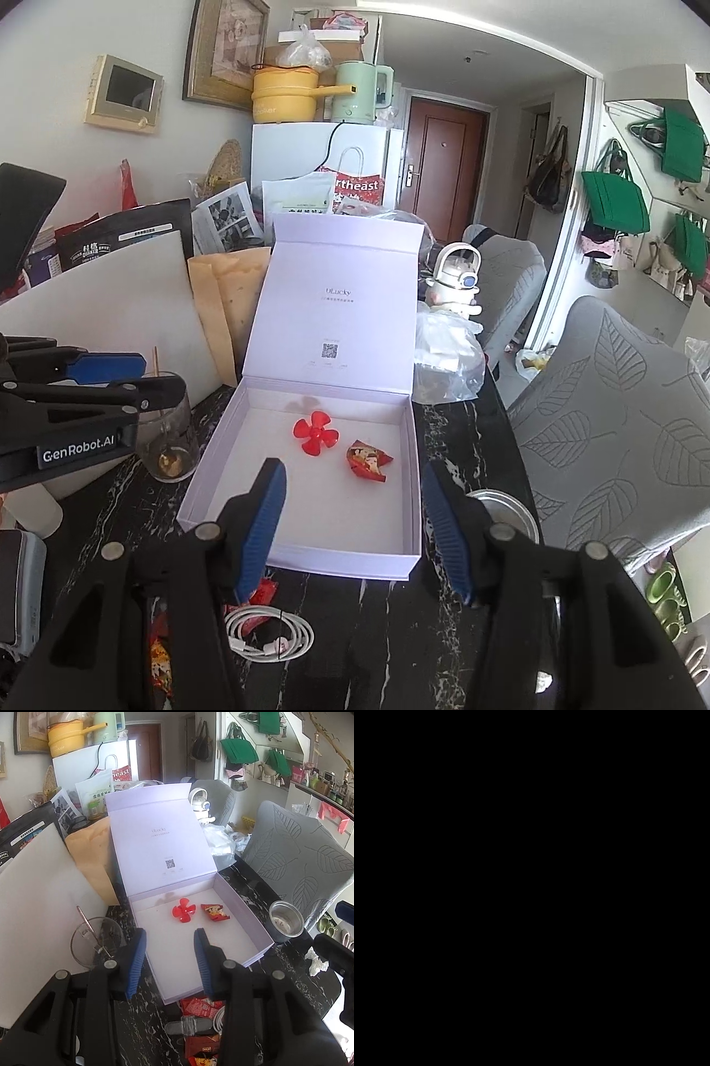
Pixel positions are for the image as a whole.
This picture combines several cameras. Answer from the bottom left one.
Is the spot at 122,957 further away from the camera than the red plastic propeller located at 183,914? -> no
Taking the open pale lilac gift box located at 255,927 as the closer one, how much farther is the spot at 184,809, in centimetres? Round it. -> 10 centimeters
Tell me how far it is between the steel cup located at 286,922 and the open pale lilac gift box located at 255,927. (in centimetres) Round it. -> 12 centimeters
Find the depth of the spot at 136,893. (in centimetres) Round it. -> 35 centimeters
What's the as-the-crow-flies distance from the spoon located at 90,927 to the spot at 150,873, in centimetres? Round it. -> 18 centimeters
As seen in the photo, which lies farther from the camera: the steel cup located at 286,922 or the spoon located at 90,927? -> the steel cup
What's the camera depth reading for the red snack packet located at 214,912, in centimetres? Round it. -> 35 centimeters
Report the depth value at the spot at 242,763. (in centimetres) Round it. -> 142 centimeters
